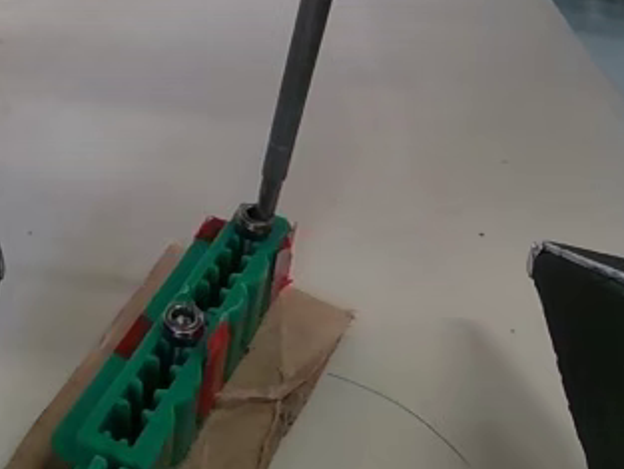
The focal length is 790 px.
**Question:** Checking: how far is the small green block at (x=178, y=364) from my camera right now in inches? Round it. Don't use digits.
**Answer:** Four inches

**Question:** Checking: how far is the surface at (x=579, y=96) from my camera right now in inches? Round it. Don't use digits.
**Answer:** Seven inches

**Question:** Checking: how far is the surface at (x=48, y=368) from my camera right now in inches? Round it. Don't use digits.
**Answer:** Four inches

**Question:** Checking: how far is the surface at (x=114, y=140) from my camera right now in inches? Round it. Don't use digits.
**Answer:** Six inches

